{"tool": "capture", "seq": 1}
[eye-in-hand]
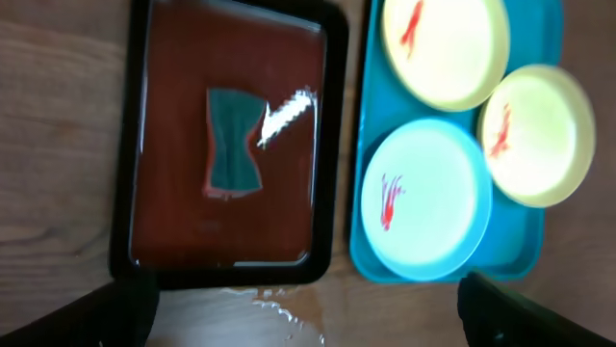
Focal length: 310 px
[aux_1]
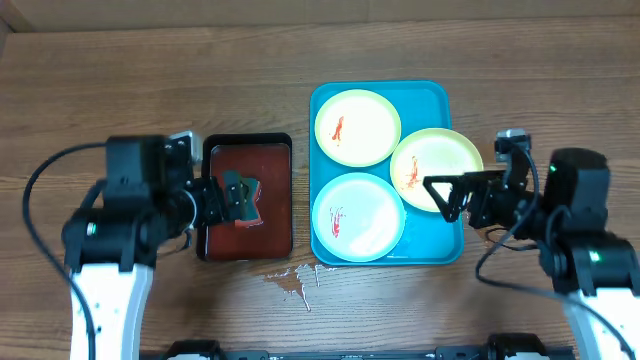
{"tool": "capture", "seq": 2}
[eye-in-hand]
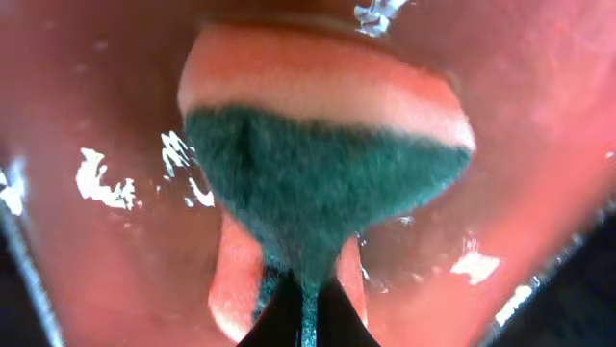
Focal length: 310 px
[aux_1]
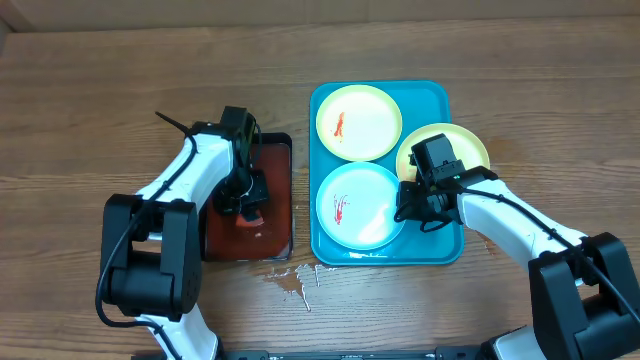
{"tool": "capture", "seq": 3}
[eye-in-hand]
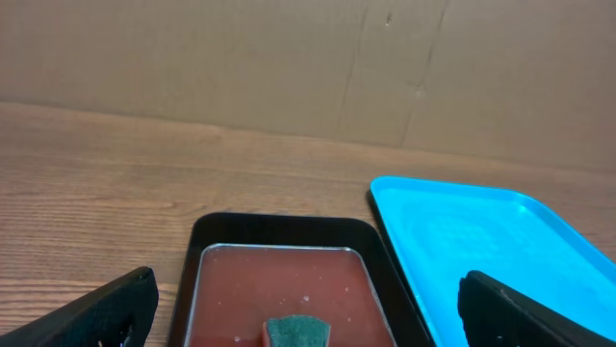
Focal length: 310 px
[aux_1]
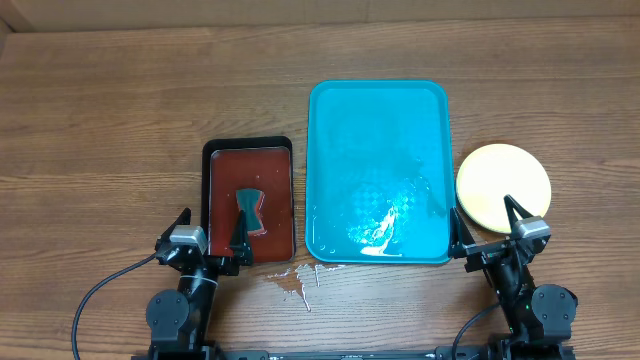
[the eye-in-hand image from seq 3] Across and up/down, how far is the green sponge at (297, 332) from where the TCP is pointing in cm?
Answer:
Left by 0.8 cm, down by 13.2 cm
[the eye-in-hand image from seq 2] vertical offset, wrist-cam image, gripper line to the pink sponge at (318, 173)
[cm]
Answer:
Up by 4.2 cm
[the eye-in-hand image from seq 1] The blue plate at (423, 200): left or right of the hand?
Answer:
Right
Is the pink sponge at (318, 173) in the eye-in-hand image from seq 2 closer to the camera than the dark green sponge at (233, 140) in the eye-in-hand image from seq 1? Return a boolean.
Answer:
True
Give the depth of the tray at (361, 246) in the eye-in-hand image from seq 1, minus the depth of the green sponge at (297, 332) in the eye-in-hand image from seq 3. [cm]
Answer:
12.0 cm
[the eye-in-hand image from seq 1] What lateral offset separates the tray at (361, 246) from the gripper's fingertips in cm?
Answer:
Right by 5.8 cm
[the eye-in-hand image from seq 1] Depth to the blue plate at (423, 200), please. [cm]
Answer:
37.7 cm
